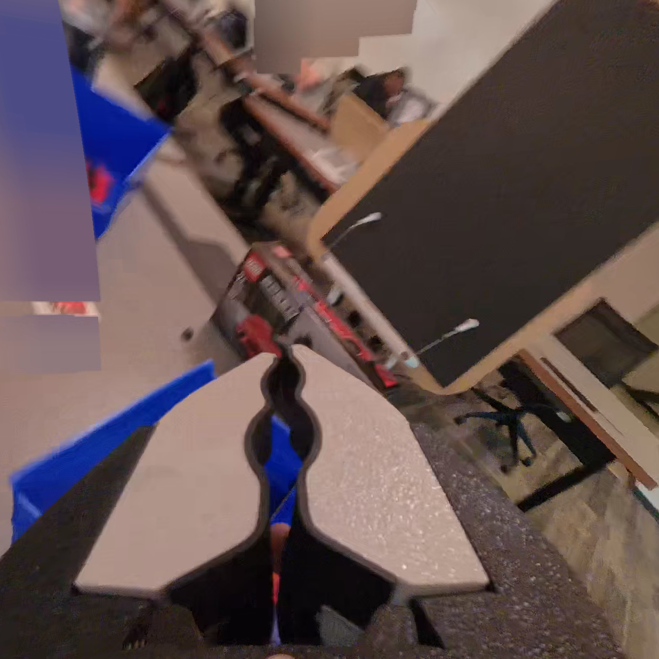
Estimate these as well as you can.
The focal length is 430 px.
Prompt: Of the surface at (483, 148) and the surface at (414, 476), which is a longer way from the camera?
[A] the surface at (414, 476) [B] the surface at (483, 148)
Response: [B] the surface at (483, 148)

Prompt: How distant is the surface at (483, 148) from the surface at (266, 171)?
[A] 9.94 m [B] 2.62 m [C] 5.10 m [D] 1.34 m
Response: [B] 2.62 m

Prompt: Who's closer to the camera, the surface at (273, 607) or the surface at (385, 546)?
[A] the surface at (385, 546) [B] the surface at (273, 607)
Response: [A] the surface at (385, 546)

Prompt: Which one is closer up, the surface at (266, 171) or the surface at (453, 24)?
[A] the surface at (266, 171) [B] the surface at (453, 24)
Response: [A] the surface at (266, 171)

